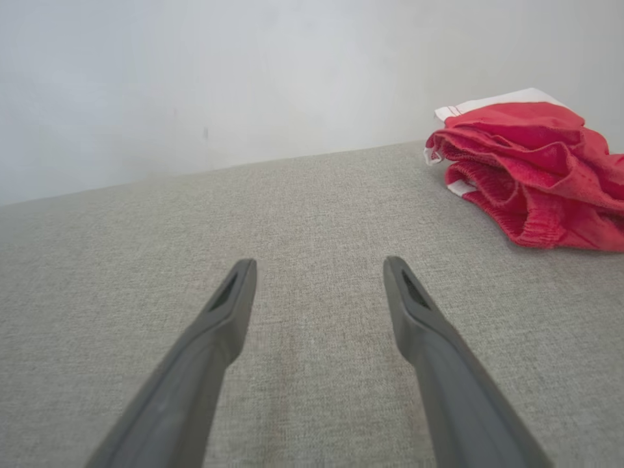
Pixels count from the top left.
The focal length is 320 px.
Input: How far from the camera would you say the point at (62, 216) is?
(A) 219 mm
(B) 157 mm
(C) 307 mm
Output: C
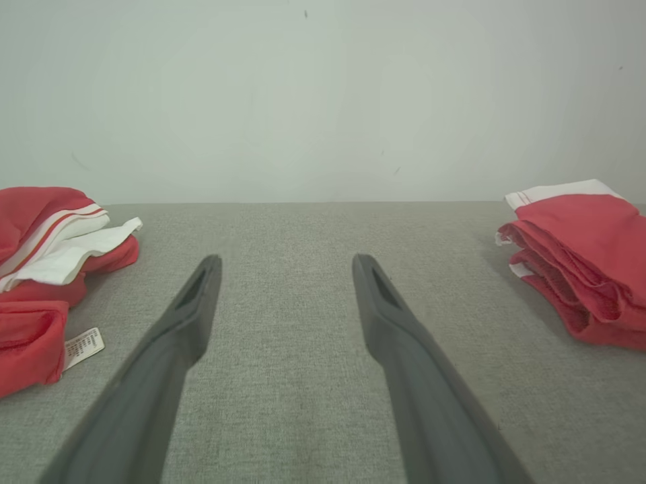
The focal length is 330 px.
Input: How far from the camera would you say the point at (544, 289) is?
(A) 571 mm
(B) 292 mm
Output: B
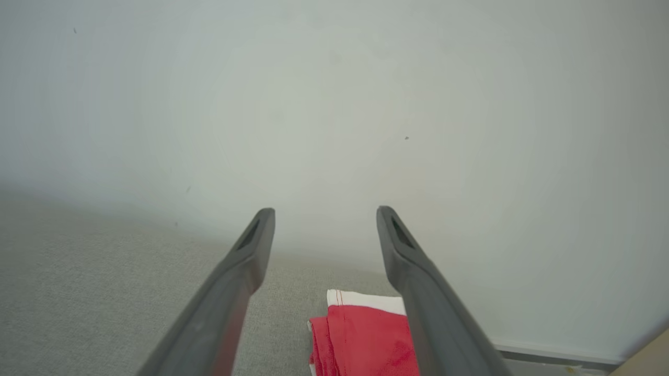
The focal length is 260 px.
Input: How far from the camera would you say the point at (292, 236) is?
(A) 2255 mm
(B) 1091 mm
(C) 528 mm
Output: C
